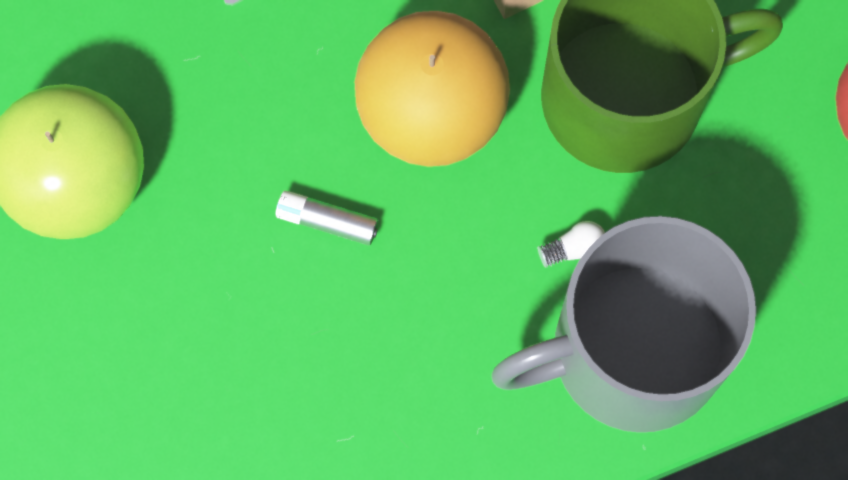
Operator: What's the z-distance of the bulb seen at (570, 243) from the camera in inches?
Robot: About 37.2 in.
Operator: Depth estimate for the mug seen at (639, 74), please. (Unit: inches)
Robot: About 38.6 in.
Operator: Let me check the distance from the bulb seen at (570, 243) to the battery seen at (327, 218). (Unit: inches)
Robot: About 4.8 in.
